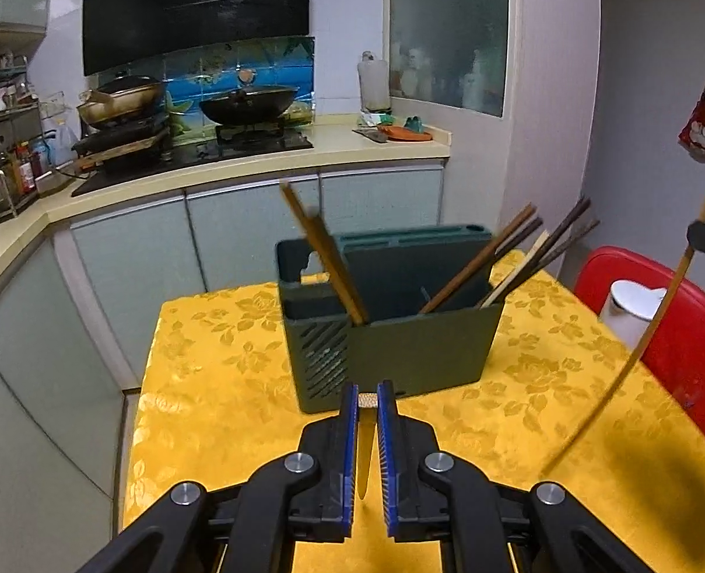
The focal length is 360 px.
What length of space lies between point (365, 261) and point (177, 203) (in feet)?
2.453

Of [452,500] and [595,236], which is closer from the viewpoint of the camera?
[452,500]

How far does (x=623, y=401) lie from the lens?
341 millimetres

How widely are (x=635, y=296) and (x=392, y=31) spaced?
1.300 metres

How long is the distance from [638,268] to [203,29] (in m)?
1.504

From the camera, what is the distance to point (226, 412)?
0.358 m

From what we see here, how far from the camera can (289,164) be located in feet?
2.962

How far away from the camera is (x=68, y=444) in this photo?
2.135 ft

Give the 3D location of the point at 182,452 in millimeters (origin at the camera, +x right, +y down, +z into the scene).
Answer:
(-176, 168, 312)

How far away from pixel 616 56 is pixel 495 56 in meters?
1.635

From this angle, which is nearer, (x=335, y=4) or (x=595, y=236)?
(x=335, y=4)

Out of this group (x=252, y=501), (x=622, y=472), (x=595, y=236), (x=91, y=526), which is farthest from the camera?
(x=595, y=236)

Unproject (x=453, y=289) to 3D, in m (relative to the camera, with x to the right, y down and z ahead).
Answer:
(0.086, 0.002, 0.296)

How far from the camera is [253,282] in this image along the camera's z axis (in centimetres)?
105.7

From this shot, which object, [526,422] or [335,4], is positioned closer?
[526,422]

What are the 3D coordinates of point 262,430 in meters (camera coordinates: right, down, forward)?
(-0.094, 0.147, 0.342)

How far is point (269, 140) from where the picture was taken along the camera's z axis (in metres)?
1.072

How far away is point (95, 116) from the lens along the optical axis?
2.610 feet

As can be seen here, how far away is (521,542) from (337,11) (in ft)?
5.241

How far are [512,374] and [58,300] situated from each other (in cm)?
110.9

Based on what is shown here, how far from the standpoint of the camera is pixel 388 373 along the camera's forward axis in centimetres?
34.5

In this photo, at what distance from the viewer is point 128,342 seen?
102.1 cm

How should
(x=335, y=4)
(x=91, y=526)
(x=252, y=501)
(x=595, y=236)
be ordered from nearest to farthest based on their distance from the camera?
1. (x=252, y=501)
2. (x=91, y=526)
3. (x=335, y=4)
4. (x=595, y=236)
